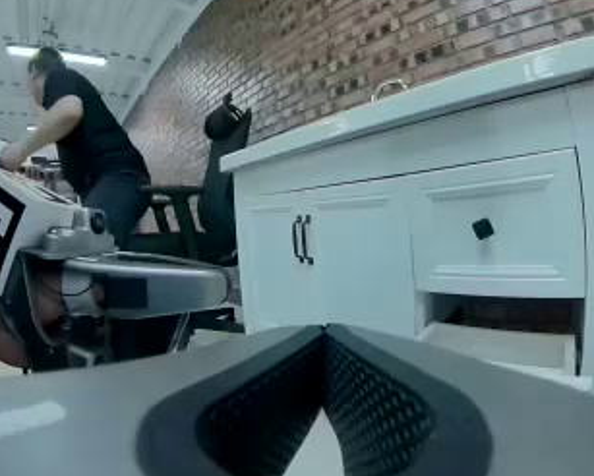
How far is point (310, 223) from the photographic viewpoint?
2.399 feet

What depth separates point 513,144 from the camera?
0.354 meters

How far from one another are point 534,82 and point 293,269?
2.259ft

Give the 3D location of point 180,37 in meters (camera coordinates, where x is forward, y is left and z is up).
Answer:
(2.426, 1.222, 1.955)

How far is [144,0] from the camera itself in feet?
7.170

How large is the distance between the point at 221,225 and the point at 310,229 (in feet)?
1.728

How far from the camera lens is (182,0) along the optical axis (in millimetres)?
2108

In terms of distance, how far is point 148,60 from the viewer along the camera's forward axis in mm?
3304

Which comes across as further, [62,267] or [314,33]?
[314,33]

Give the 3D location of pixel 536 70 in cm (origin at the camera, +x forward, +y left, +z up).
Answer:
(27.8, -32.6, 21.6)

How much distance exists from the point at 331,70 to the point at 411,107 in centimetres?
85.2

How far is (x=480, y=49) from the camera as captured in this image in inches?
26.39

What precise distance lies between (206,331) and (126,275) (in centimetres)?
142.1

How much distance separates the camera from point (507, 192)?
376 mm

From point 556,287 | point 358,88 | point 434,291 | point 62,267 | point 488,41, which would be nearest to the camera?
point 62,267

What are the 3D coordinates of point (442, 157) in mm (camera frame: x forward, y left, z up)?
(449, -248, 132)

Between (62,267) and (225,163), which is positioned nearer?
(62,267)

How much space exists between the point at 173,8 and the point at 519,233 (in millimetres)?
3459

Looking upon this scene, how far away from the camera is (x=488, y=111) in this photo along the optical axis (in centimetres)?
37.0

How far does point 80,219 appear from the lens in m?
0.203

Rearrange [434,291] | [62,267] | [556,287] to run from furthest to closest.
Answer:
[434,291], [556,287], [62,267]

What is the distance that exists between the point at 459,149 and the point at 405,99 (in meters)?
0.127
